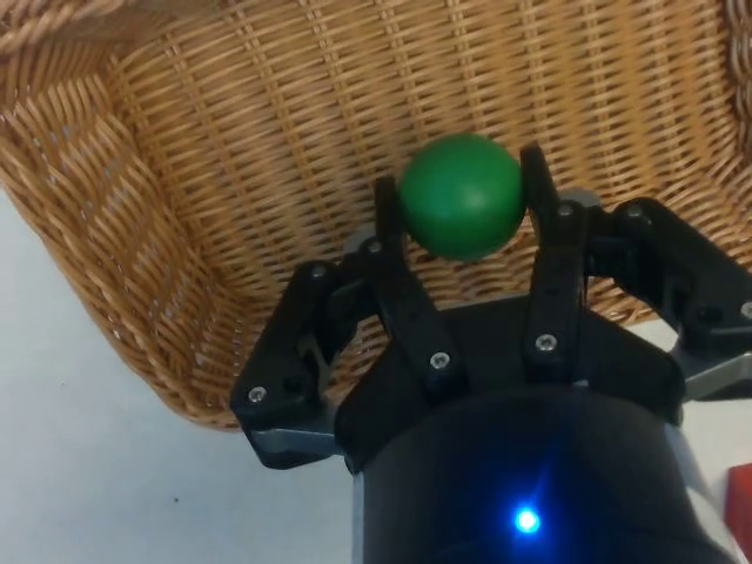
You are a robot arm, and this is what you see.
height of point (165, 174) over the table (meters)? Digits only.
0.020
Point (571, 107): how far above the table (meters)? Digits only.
0.017
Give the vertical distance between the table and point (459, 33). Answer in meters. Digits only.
0.017
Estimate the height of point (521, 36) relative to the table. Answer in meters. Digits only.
0.016
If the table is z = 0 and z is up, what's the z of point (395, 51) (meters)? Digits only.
0.017
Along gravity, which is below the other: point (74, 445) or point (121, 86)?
point (74, 445)
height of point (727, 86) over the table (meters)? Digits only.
0.015
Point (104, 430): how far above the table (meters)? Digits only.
0.000
